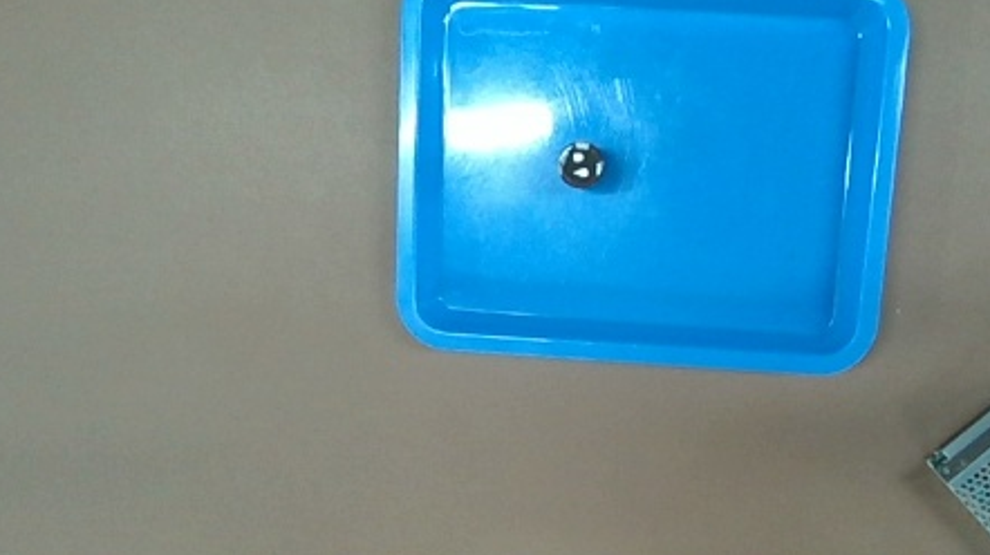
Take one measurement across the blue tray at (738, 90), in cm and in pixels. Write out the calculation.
Real size ≈ 33.2 cm
Edge pixels: (399, 149), (893, 176)
Size in the image = √((893 − 399)² + (176 − 149)²) = 495 px
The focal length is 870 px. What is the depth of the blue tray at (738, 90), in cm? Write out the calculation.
Depth = focal length × real size / size in the image = 870 × 33.2 / 495 = 58.4 cm
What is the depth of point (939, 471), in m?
0.62
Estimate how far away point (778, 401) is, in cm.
63.4
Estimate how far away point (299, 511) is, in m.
0.66
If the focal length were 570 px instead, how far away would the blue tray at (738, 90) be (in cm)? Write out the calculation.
Depth = focal length × real size / size in the image = 570 × 33.2 / 495 = 38.2 cm
